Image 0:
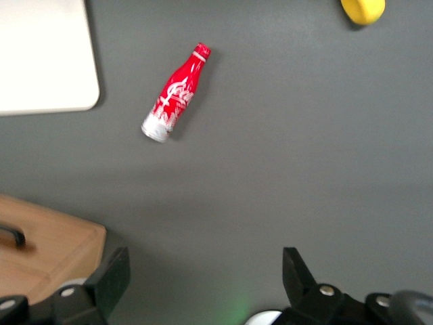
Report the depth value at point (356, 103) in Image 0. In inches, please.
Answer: 19.0 in
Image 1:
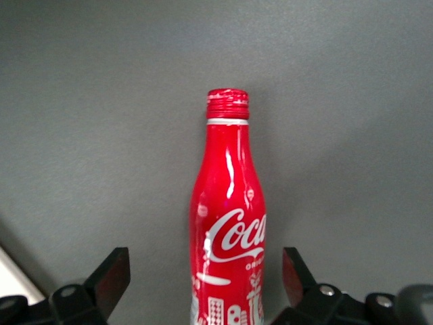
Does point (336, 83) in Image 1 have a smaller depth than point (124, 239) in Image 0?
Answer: yep
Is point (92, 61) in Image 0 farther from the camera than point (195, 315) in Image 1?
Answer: yep
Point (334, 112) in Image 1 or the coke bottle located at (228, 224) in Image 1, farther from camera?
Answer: point (334, 112) in Image 1
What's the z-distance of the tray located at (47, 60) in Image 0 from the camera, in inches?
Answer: 19.3 in
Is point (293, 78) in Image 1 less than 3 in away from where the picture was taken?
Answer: nope
